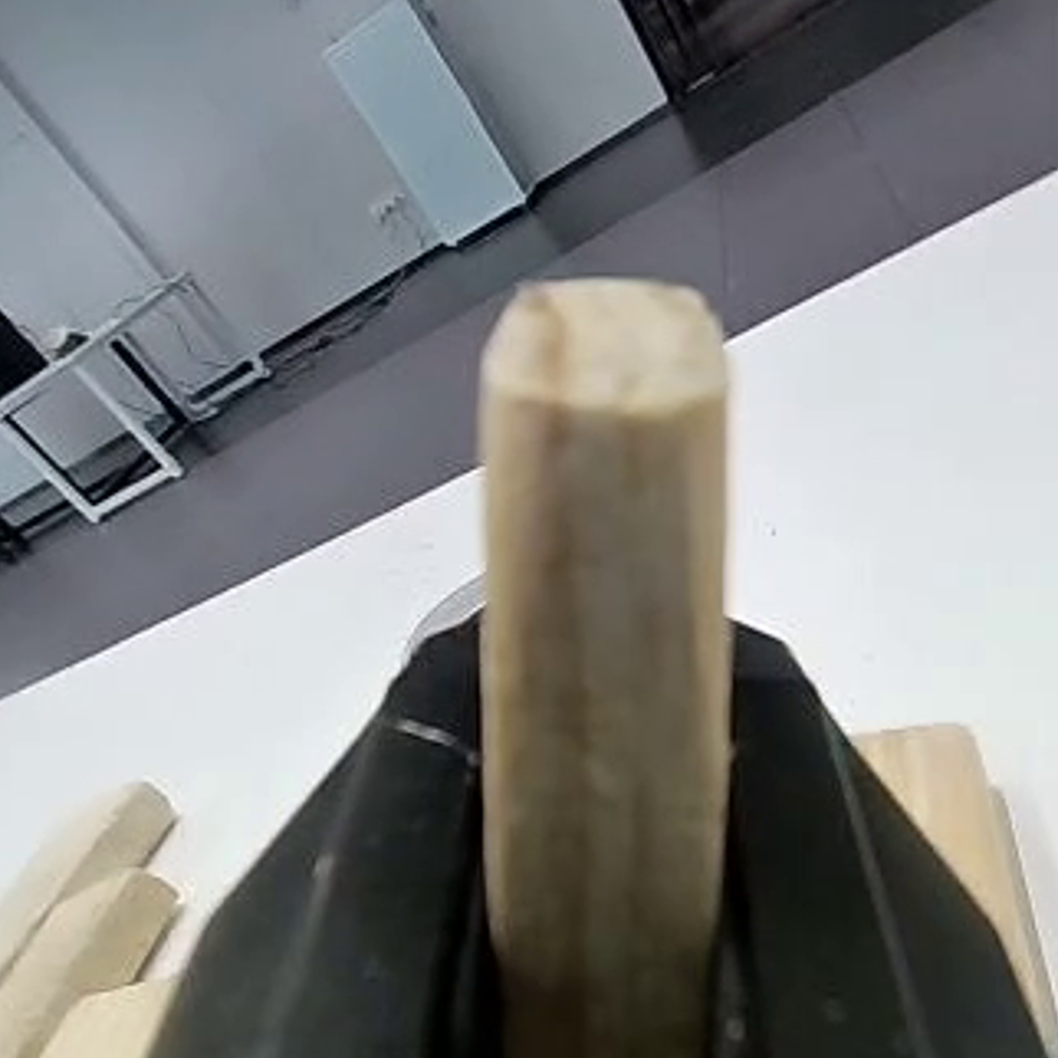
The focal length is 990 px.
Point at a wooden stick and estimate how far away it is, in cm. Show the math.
Position in the image: (563, 836)
Opposite edges: (487, 791), (724, 789)
Span in pixels = √((724 - 487)² + (791 - 789)²) = 237 px
Physical span ≈ 1.4 cm
Distance = focal length × physical span / span in pixels = 990 × 1.4 / 237 = 5.8 cm
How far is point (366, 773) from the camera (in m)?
0.065
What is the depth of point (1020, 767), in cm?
17.8
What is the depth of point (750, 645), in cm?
7.9
